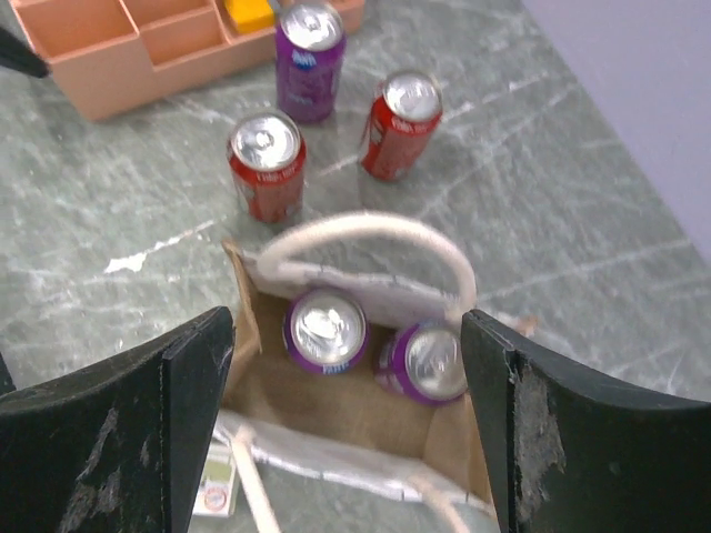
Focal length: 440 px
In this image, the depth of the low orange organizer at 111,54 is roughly 38.5 centimeters.
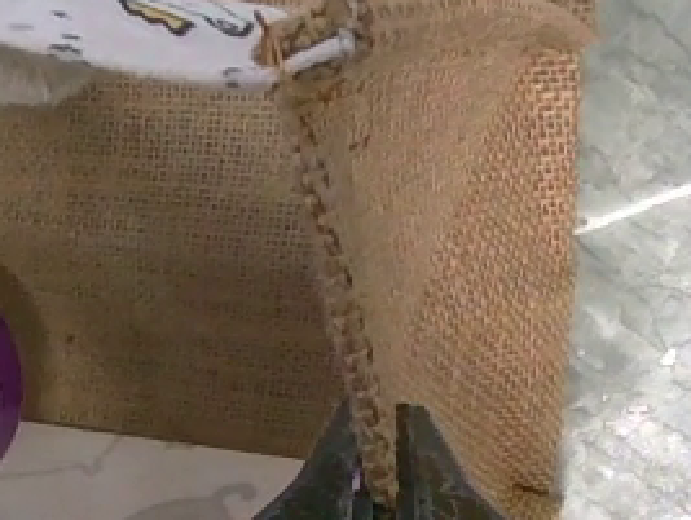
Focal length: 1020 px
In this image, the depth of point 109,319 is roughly 27.7 centimeters.
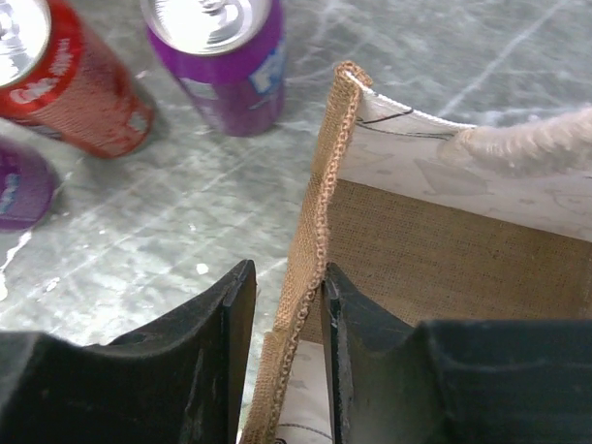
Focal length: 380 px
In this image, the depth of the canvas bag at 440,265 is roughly 27.3 centimeters.
